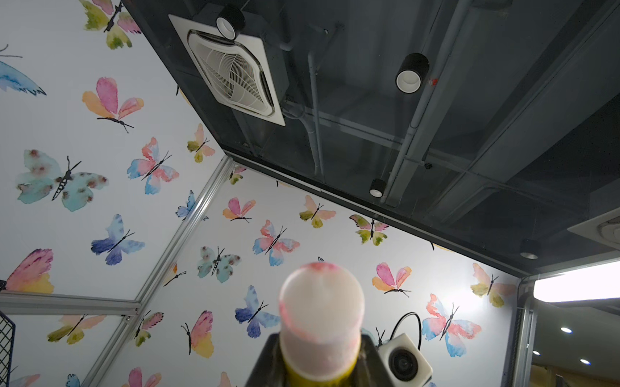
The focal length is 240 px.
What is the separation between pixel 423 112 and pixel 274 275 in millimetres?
1692

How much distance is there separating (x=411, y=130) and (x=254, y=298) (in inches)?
72.17

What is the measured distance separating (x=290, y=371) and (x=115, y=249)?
0.754m

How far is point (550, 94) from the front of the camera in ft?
5.184

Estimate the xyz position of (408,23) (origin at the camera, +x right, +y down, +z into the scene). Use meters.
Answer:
(0.764, -1.224, 1.934)

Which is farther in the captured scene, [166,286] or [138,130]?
[166,286]

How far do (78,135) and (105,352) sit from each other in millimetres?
574

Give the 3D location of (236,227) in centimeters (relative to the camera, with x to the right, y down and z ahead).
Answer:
(-24.2, 10.9, 81.1)

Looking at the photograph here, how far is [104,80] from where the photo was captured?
501 millimetres

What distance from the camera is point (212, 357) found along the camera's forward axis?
67.0cm

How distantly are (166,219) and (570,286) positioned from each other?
40.61 inches

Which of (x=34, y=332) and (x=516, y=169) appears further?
(x=516, y=169)

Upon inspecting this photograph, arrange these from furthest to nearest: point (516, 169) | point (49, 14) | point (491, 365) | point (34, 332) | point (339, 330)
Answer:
point (516, 169) → point (491, 365) → point (34, 332) → point (49, 14) → point (339, 330)

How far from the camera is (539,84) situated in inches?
64.08

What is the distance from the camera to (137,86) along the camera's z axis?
1.834 feet

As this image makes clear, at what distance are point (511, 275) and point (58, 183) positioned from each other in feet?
3.668

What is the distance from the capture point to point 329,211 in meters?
0.802

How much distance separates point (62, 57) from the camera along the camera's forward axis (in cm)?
43.8

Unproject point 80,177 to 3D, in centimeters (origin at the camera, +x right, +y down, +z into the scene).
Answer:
(-47.7, -2.9, 51.8)

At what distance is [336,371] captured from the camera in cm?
6.5

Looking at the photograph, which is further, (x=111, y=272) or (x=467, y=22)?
(x=467, y=22)

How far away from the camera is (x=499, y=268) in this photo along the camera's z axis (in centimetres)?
69.4

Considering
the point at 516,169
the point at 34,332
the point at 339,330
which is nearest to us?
the point at 339,330
